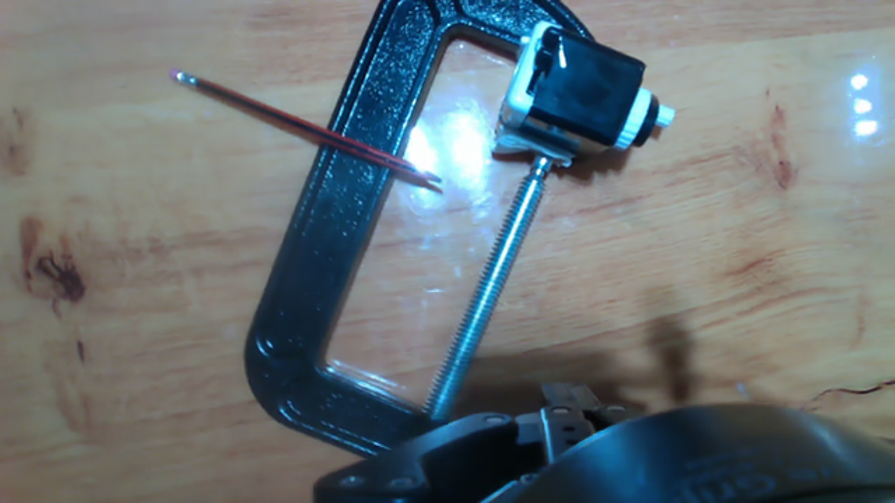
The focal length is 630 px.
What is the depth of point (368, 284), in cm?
39.0
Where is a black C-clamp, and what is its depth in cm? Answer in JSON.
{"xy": [322, 403], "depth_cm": 37.7}
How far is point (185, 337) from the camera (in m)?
0.390
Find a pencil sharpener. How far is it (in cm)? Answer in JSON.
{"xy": [579, 109], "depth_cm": 30.5}
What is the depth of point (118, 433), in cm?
39.1
